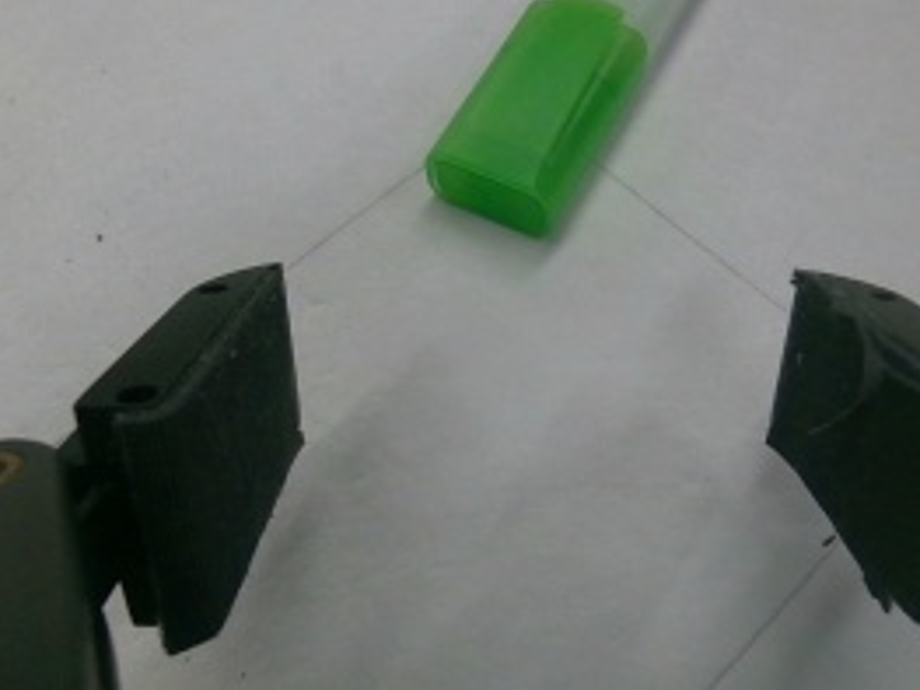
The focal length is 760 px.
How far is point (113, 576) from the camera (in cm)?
7.8
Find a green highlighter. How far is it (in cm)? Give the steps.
Location: (540, 113)
Opposite edges: (505, 44), (623, 118)
Size in pixels = sqrt((623 - 505)^2 + (118 - 44)^2) = 139 px
True size: about 2.4 cm
Depth = focal length * true size / size in pixels = 760 * 2.4 / 139 = 13.1 cm
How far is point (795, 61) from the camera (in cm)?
14.5
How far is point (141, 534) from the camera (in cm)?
7.7
